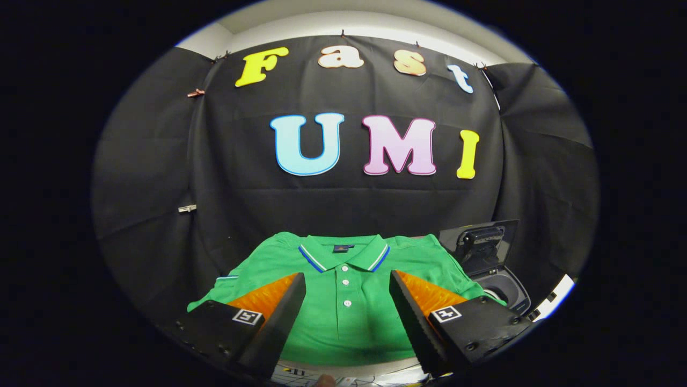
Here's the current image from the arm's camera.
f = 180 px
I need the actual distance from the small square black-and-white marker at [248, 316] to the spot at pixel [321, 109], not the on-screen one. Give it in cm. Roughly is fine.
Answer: About 83 centimetres apart.
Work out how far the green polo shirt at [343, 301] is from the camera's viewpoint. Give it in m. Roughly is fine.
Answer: The depth is 0.18 metres.
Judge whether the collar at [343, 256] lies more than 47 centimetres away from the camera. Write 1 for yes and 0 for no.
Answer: 0
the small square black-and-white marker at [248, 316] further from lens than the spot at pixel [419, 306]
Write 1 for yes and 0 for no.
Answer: 0
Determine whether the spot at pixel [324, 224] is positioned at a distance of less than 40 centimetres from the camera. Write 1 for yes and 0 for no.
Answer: 0
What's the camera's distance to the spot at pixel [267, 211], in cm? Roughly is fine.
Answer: Roughly 77 centimetres from the viewpoint.
